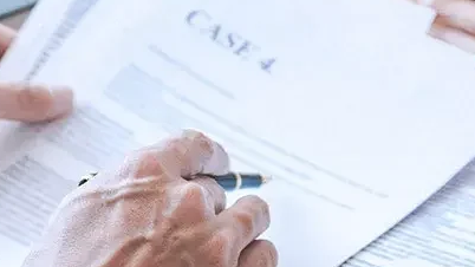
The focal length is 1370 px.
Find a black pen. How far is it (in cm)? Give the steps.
Location: (222, 181)
Edges: (80, 181), (269, 178)
Size in pixels = √((269 - 80)² + (181 - 178)²) = 189 px
Real size ≈ 9.5 cm
Distance = focal length × real size / size in pixels = 1370 × 9.5 / 189 = 68.9 cm
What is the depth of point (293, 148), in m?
0.717
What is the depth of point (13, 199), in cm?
71.9
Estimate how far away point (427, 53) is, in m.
0.745
